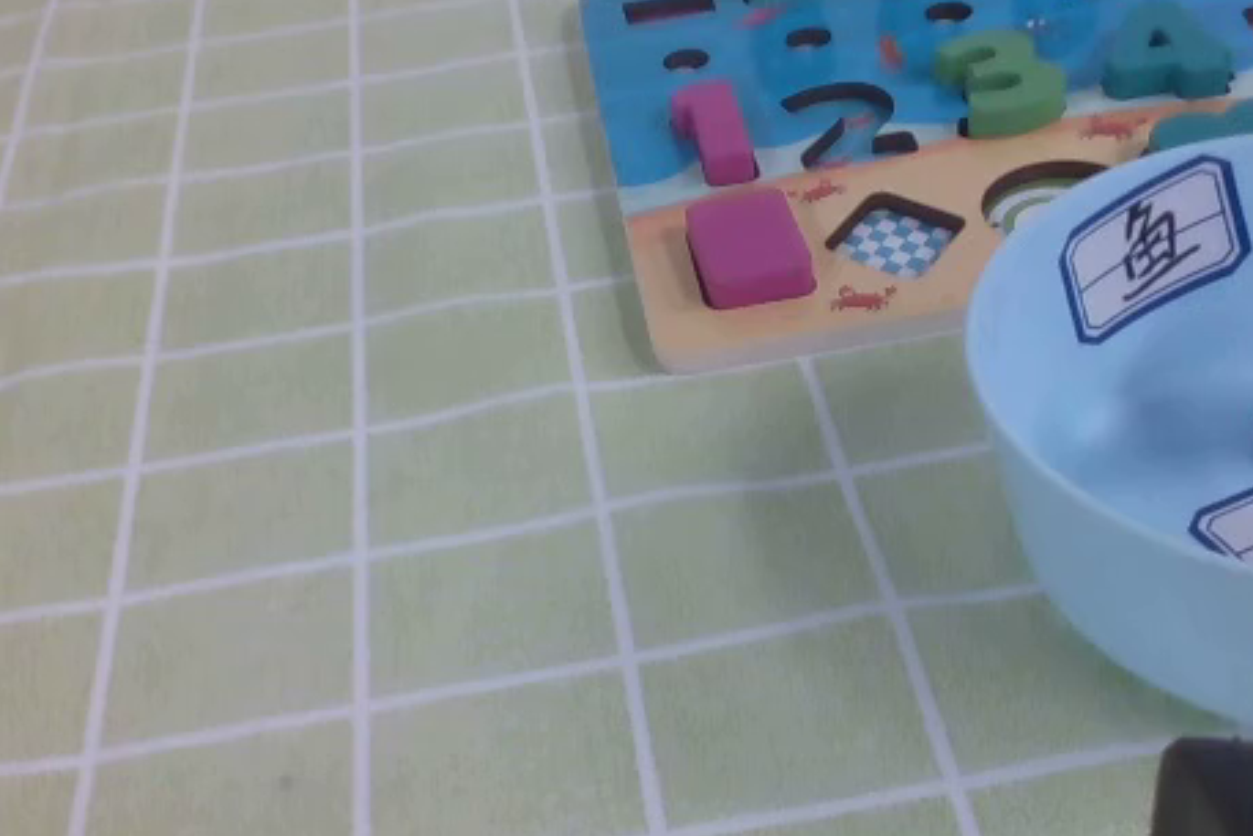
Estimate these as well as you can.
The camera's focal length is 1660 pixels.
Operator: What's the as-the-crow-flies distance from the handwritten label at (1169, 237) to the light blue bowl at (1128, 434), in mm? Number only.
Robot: 37
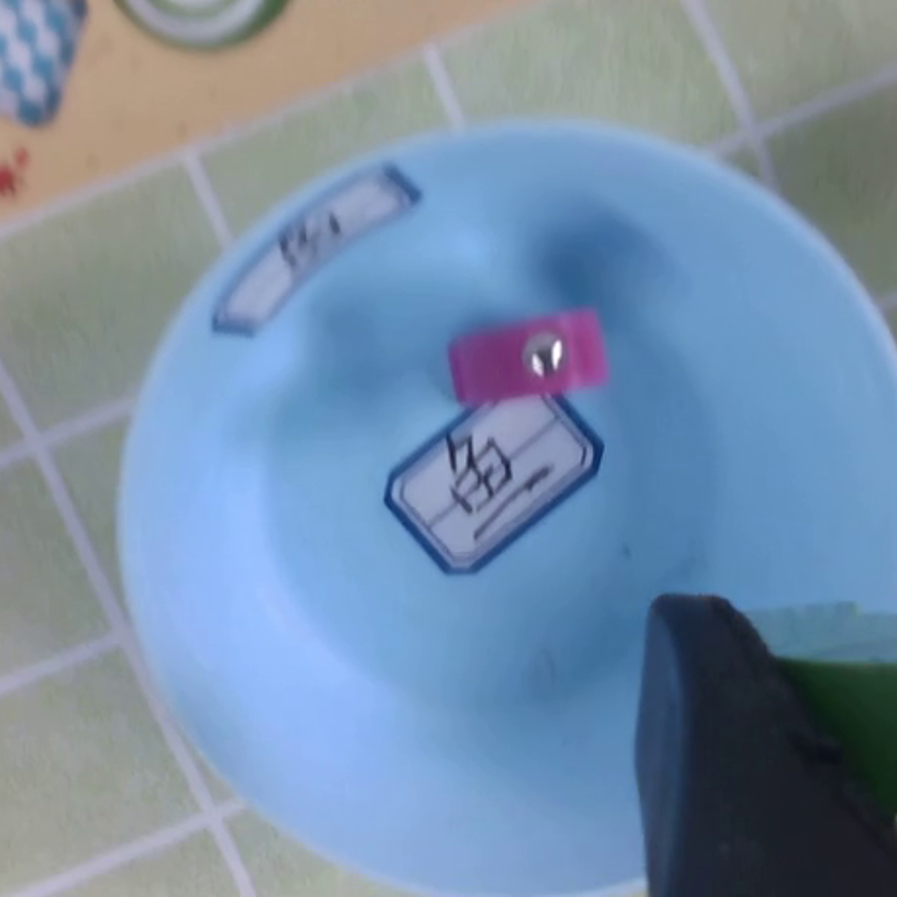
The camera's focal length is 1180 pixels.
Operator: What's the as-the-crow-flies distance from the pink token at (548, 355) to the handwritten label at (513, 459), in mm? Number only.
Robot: 43
